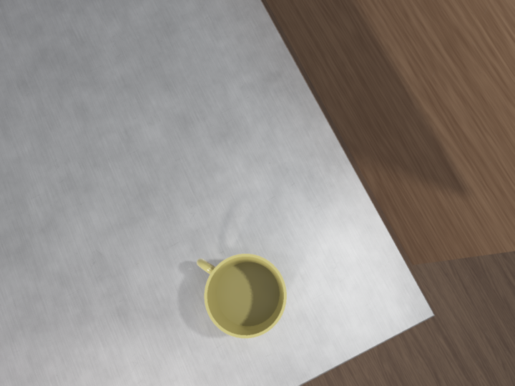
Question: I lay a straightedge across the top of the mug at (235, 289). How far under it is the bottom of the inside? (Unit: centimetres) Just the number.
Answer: 12

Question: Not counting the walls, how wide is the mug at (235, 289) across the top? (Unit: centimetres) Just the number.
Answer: 9

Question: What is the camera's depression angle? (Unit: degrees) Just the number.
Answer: 78

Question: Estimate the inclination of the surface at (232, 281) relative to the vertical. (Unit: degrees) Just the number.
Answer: 90

